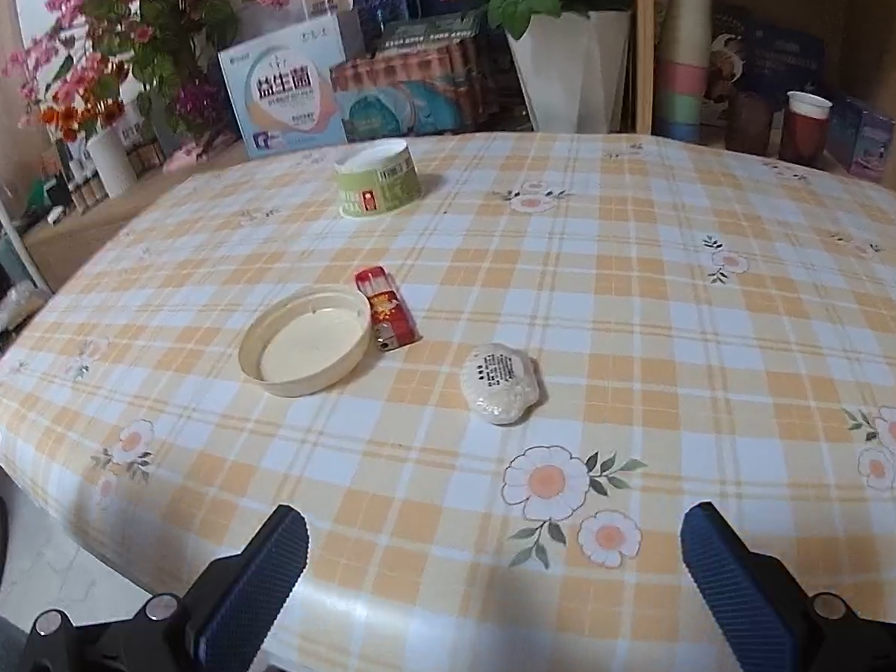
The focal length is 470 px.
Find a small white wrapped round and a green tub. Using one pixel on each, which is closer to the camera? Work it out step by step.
Small white wrapped round: at (501, 382), depth ≈ 23.3 cm
Green tub: at (379, 178), depth ≈ 38.2 cm
Depths: 23.3 < 38.2
Closer to the camera: small white wrapped round
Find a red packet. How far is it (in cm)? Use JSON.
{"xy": [385, 307], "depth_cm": 28.9}
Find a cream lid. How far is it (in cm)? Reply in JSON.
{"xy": [306, 342], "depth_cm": 29.0}
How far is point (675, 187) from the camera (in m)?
0.409
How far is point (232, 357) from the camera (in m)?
0.289
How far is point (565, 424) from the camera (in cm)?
22.9
